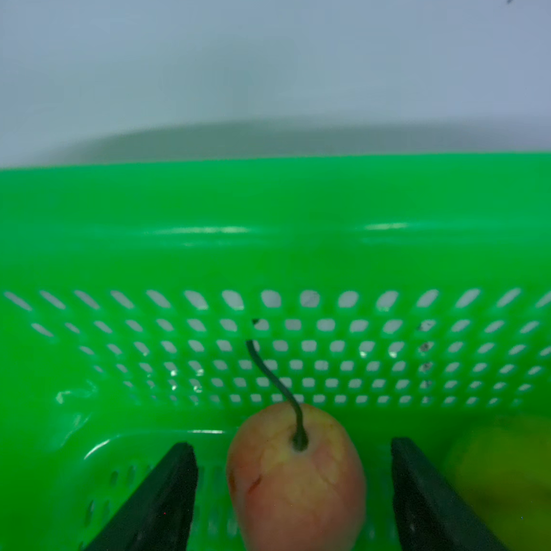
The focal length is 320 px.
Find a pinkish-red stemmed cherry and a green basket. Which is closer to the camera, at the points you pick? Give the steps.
Pinkish-red stemmed cherry: pixel (297, 490), depth ≈ 8.6 cm
Green basket: pixel (282, 202), depth ≈ 5.5 cm
Comparison: 5.5 < 8.6
Answer: green basket
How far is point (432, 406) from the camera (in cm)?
10.3
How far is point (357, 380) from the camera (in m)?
0.09
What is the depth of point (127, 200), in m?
0.06
